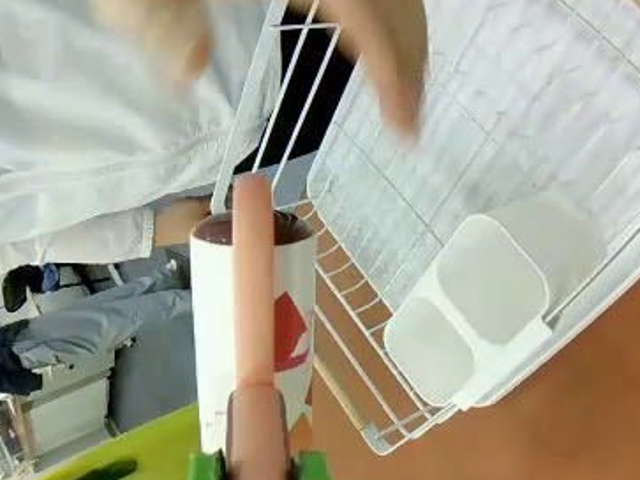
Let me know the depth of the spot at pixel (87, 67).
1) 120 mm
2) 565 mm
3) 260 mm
2) 565 mm

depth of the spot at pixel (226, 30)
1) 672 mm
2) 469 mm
1) 672 mm

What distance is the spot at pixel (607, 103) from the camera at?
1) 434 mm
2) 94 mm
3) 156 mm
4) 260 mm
1) 434 mm

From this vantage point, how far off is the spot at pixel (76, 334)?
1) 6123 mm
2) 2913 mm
2) 2913 mm

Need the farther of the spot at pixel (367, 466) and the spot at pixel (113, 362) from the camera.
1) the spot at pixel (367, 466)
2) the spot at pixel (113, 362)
2) the spot at pixel (113, 362)

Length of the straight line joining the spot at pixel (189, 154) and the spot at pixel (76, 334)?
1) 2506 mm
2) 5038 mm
1) 2506 mm

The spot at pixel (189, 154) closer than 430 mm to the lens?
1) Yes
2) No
2) No

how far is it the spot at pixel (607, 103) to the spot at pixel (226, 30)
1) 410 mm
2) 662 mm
1) 410 mm

